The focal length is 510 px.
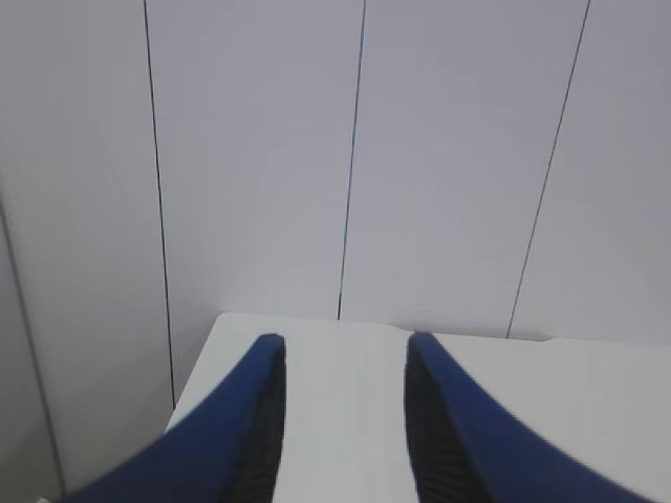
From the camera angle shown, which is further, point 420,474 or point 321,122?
point 321,122

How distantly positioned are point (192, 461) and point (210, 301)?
3.924 feet

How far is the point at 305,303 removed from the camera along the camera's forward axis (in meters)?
1.220

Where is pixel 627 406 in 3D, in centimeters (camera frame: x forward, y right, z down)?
(102.8, 57.4, 33.8)

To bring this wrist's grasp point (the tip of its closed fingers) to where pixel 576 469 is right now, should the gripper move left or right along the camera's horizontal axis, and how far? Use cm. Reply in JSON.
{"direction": "right", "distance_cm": 2.9}

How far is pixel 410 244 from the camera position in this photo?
3.750ft

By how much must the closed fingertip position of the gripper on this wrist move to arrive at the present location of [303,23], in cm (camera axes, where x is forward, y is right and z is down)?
(83.2, -6.3, -42.1)

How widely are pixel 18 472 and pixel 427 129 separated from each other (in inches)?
51.00

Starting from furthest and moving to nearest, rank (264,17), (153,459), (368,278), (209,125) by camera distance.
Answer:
(368,278)
(209,125)
(264,17)
(153,459)

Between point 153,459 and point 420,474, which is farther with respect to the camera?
point 420,474

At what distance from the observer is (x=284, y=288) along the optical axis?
1204 mm

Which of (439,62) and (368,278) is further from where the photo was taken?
(368,278)

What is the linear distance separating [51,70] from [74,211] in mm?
294

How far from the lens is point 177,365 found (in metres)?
1.306

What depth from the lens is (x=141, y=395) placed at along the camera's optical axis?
1.347 metres

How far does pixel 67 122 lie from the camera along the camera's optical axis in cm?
104.7

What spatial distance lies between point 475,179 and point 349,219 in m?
0.277

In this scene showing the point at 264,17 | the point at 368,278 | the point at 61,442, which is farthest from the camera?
the point at 61,442

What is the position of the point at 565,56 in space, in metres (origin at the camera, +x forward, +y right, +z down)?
(0.971, 0.427, -0.335)

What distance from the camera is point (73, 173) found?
1.094m

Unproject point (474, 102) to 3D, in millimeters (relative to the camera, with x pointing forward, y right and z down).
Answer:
(1009, 268, -260)

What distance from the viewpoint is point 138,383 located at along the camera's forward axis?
132.9 cm

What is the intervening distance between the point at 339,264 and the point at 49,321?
2.355ft

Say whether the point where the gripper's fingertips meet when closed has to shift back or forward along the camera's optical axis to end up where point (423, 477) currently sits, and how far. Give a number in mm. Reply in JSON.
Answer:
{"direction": "back", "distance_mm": 19}

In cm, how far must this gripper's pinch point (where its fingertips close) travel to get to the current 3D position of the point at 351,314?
112.1

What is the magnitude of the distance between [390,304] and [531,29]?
2.103ft

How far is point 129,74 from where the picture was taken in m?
1.005
